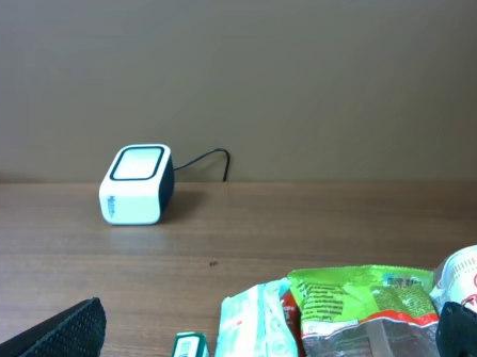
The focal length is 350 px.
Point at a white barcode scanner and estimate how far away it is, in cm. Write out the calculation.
Location: (138, 184)
Endpoints: (101, 184), (173, 184)
Size in pixels = 173 - 101 = 72 px
Real size: about 10.2 cm
Depth = focal length * real size / size in pixels = 350 * 10.2 / 72 = 49.6 cm
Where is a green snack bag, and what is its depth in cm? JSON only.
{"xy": [367, 310], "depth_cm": 29.2}
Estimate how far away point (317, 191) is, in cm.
58.9
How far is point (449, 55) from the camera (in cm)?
52.7
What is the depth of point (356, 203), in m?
0.55
